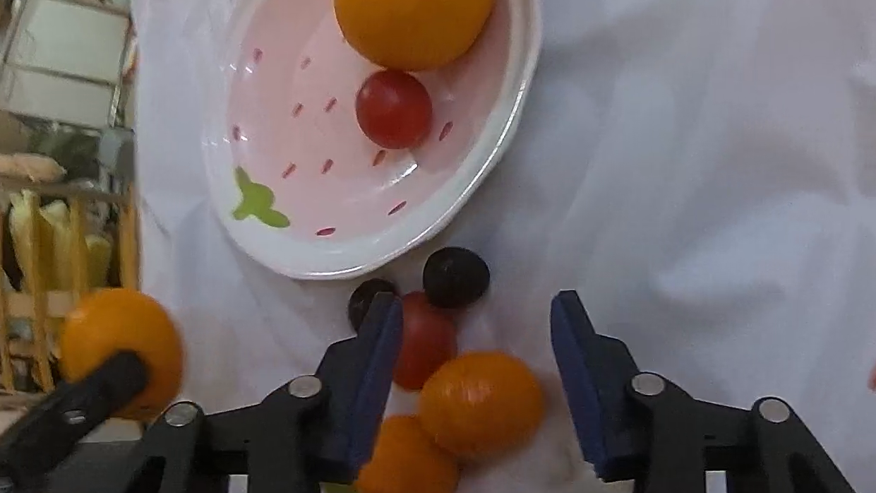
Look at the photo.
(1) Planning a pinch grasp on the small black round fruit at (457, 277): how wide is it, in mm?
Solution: It's about 25 millimeters across.
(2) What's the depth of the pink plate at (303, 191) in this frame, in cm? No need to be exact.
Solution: It's about 21 centimeters away.
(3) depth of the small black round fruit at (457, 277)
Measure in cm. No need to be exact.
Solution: About 16 centimeters.
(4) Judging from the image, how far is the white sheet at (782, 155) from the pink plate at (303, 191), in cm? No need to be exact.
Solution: About 20 centimeters.
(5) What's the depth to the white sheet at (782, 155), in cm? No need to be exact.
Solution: 11 centimeters from the camera.
